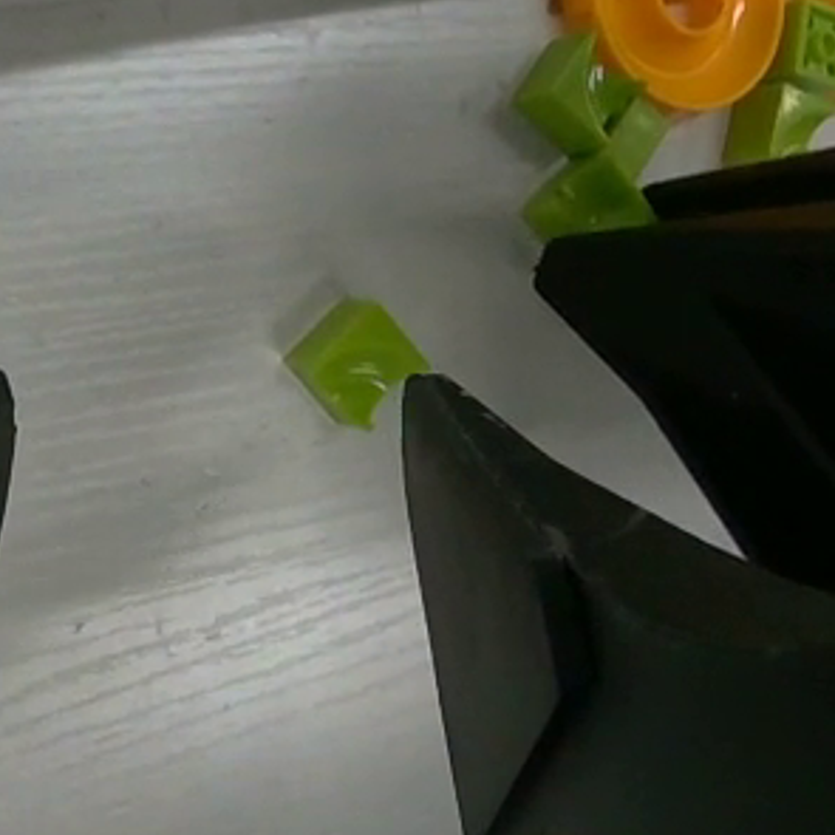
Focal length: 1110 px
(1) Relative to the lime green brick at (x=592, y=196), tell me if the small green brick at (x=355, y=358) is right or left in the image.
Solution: left
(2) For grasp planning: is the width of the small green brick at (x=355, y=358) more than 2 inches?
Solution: No
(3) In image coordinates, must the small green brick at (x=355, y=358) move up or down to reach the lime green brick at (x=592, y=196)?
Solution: up
